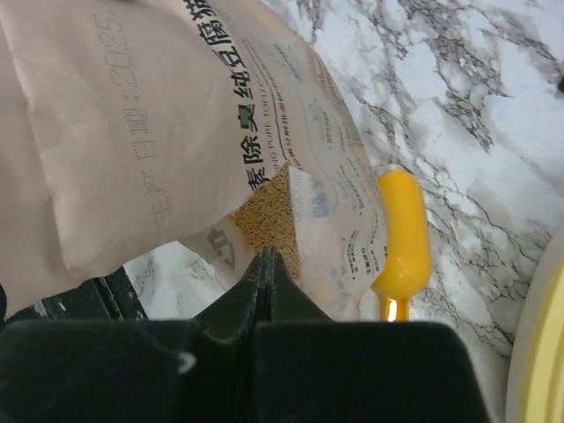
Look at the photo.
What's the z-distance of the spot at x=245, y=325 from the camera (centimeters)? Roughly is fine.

7

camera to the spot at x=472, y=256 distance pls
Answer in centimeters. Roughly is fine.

33

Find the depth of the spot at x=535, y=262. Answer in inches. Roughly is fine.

13

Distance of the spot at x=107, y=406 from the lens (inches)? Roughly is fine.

1

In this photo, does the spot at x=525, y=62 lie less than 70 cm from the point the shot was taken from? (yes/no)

Yes

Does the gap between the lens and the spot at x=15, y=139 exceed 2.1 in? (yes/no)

Yes

